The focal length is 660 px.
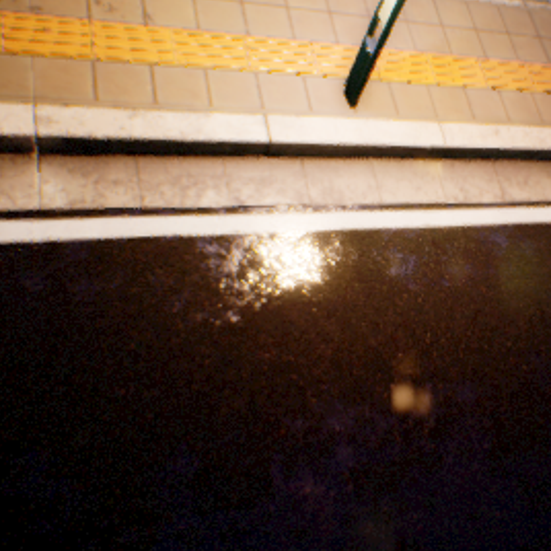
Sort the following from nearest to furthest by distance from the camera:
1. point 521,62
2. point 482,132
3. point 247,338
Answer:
point 247,338
point 482,132
point 521,62

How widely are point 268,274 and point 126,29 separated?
6.32 feet

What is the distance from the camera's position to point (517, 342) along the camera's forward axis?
451 cm

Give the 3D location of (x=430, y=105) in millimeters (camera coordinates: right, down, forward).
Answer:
(1228, -1343, 5061)

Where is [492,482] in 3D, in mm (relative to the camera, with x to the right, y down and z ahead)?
(1377, 1324, 4018)

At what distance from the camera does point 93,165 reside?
4.45 m

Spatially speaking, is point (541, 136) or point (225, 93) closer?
point (225, 93)

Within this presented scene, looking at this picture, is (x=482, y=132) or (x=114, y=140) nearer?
(x=114, y=140)

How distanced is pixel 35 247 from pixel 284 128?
1717mm

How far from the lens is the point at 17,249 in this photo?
4138 millimetres

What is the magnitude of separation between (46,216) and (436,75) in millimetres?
3075

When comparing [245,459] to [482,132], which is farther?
[482,132]

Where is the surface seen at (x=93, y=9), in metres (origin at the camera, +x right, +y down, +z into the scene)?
(-1.16, -1.78, 4.75)

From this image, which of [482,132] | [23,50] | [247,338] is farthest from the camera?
[482,132]

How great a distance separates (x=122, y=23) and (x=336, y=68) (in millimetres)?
1487

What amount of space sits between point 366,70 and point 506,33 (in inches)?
79.5

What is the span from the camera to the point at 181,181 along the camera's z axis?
4.53 metres

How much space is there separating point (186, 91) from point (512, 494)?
134 inches

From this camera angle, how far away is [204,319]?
416 centimetres

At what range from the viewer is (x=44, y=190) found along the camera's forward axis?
4319 millimetres

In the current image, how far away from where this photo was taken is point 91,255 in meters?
4.20

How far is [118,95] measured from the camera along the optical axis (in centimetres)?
449

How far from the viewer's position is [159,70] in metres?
4.64
